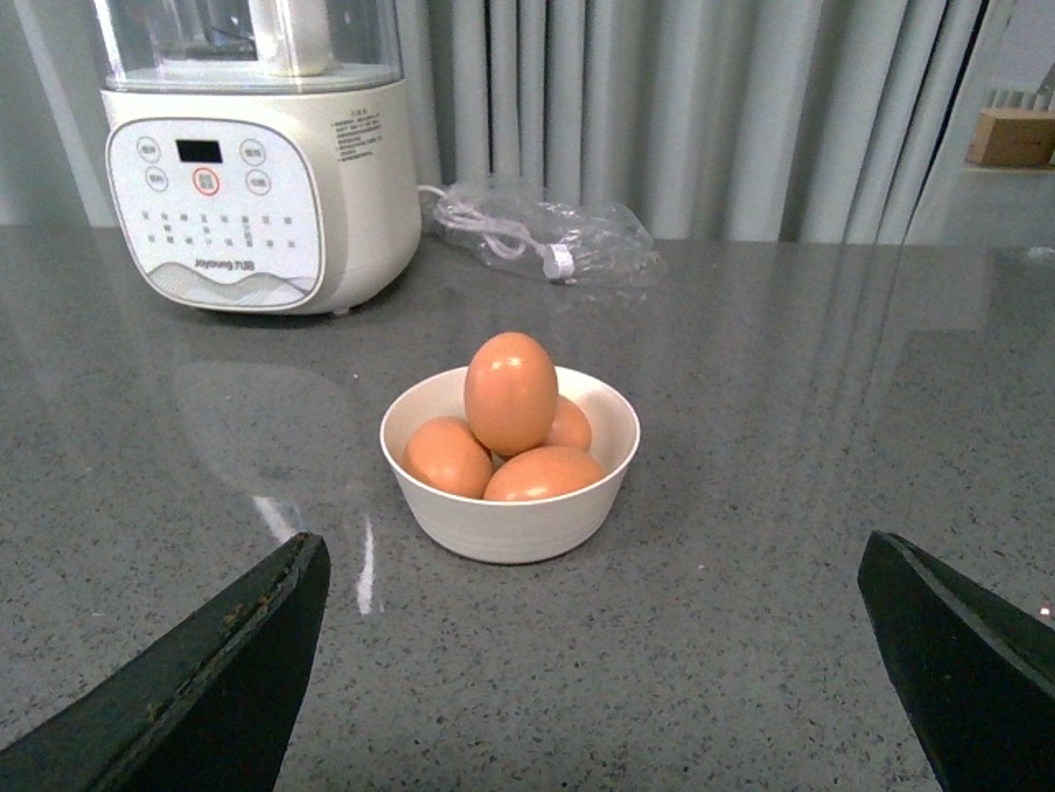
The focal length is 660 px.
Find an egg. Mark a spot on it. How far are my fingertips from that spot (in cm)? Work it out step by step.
Where the fingertips would meet: at (580, 551), depth ≈ 10.0 cm
Egg: at (511, 378), depth ≈ 28.3 cm
Forward = object depth − fingertip depth = 28.3 − 10.0 = 18.3 cm
Right of the fingertips ≈ -1.5 cm
Down from the fingertips ≈ -3.3 cm
Distance = √(forward² + right² + down²) = √(18.3² + (-1.5)² + (-3.3)²) = 18.7 cm
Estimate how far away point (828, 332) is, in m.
0.51
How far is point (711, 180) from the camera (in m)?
0.71
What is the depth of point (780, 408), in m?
0.41
